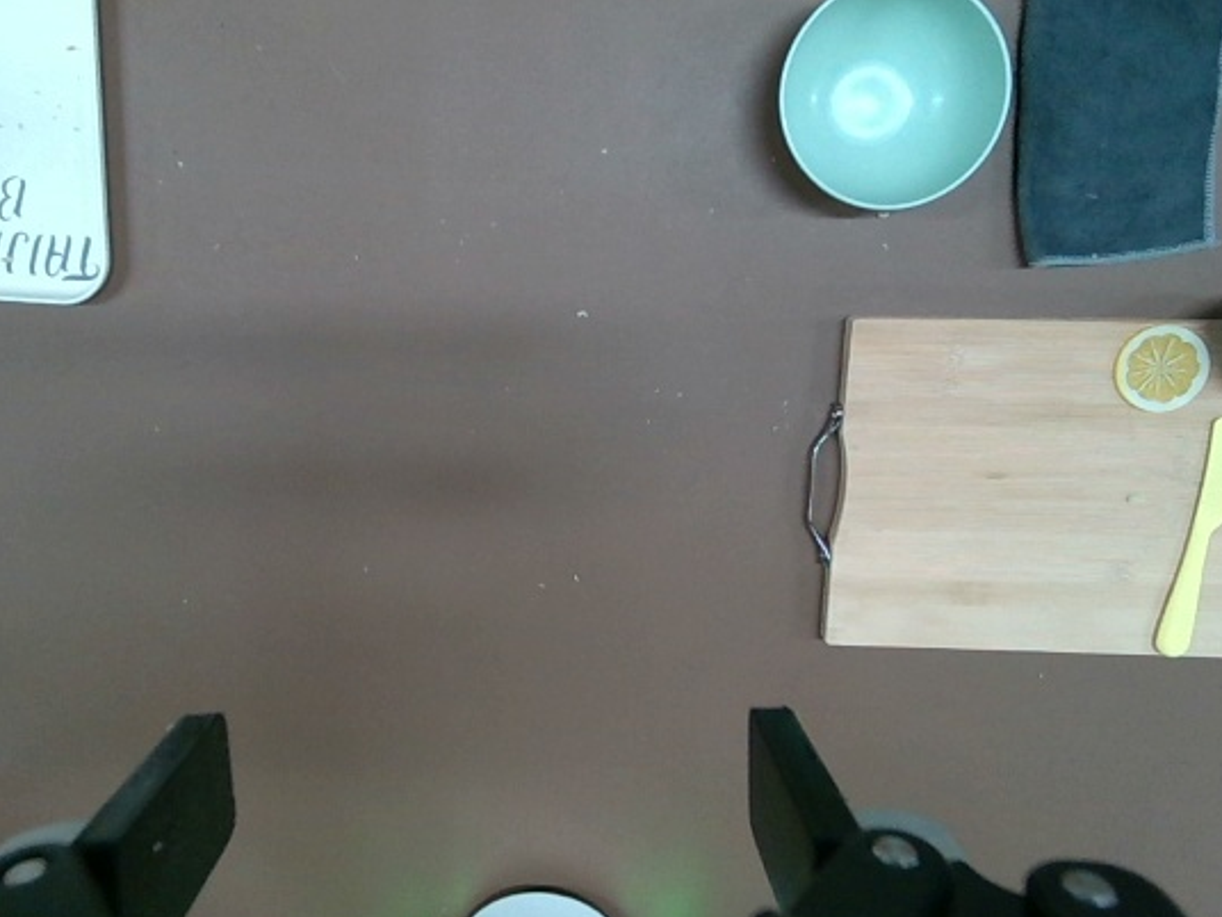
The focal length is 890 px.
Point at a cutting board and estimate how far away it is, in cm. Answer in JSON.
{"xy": [1017, 507], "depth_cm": 60.9}
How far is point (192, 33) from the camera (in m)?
0.58
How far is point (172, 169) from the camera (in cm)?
60.2
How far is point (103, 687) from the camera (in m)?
0.69
